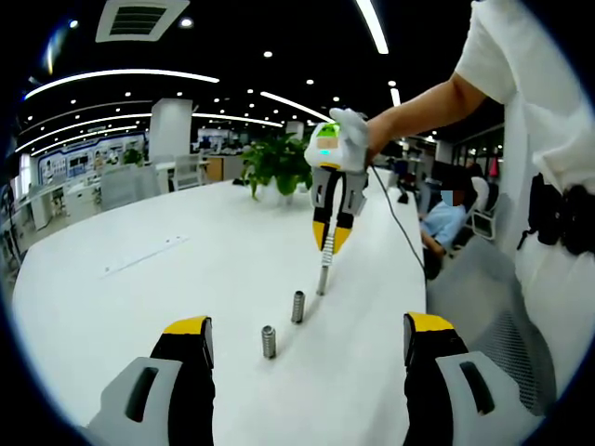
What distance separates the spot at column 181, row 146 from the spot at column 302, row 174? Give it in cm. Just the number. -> 564
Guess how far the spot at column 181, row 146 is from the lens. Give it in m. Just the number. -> 4.56
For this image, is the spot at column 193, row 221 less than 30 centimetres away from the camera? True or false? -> False.
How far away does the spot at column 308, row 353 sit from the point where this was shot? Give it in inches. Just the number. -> 9
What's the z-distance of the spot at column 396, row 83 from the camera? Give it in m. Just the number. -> 3.10
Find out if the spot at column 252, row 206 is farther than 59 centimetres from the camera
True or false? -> True.
